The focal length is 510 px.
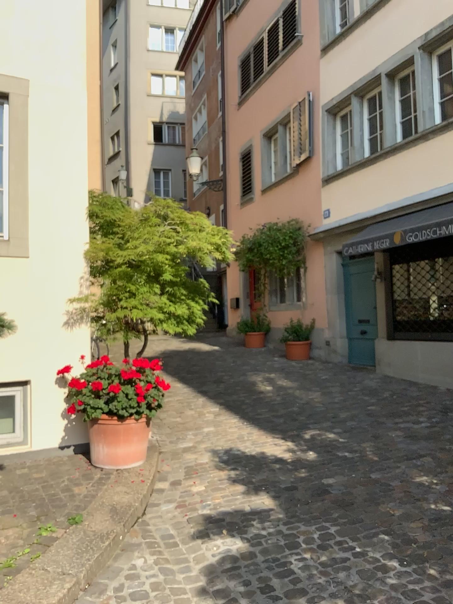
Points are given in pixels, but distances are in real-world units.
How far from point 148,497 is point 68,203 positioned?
2.56m

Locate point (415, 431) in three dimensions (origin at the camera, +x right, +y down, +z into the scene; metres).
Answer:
(1.84, 1.29, 4.96)

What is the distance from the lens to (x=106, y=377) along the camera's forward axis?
4031 mm

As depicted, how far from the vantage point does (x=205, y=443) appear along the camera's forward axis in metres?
4.81

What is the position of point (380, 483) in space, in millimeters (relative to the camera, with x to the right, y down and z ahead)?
(1102, 1326, 3664)

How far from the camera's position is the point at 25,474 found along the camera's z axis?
3.71m

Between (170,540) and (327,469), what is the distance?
5.03 feet

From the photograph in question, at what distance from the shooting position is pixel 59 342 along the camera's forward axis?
4367mm

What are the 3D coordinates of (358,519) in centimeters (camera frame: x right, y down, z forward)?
(81, 135, 312)

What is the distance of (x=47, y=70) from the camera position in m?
4.41

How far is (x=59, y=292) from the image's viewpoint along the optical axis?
14.4 ft

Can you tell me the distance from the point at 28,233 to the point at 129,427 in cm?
183

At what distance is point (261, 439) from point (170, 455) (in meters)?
0.95

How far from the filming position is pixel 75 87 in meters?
4.51

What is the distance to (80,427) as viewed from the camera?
4426 millimetres

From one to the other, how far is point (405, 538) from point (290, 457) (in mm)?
1500

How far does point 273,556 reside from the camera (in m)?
2.72

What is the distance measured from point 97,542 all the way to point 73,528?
224mm
